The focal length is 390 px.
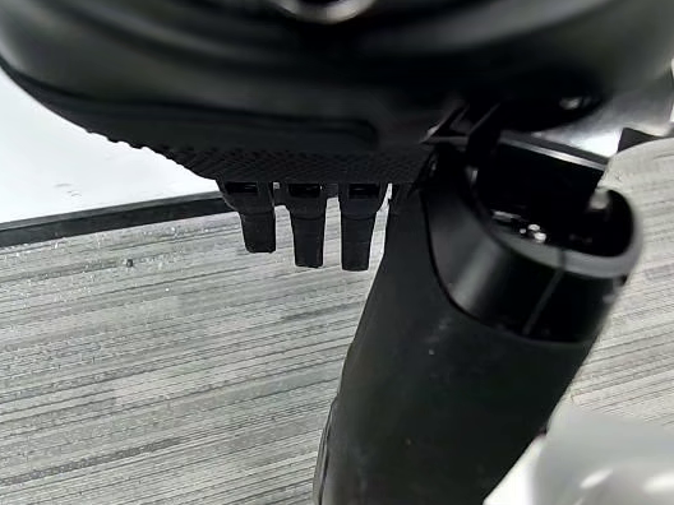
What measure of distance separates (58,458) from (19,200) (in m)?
0.360

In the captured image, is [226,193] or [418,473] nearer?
[418,473]

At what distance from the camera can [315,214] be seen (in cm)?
15.0

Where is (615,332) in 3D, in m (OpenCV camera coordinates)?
(0.478, 0.137, 0.657)

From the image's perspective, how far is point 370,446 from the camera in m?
0.074

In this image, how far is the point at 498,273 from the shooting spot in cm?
5.1

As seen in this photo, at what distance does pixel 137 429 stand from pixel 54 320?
197mm

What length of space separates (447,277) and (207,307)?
0.585 meters

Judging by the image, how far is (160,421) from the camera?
1.811 ft

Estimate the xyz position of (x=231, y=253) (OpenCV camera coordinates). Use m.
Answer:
(-0.167, 0.001, 0.614)

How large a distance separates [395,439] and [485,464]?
0.051ft

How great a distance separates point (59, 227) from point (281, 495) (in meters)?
0.512

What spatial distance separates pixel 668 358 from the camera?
0.659 m

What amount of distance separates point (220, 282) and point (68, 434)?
282mm

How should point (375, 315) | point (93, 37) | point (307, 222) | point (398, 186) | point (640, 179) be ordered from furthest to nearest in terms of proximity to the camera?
point (640, 179) > point (307, 222) > point (398, 186) > point (375, 315) > point (93, 37)

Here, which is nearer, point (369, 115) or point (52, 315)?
point (369, 115)

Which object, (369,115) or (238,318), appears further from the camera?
(238,318)

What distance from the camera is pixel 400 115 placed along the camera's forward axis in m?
0.054

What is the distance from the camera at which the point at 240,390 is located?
0.571 metres

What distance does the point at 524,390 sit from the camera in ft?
0.186

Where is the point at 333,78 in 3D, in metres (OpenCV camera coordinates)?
(0.000, -0.022, 0.049)

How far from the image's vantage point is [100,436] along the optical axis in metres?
0.541

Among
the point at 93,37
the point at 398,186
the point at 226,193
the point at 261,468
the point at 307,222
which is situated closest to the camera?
the point at 93,37
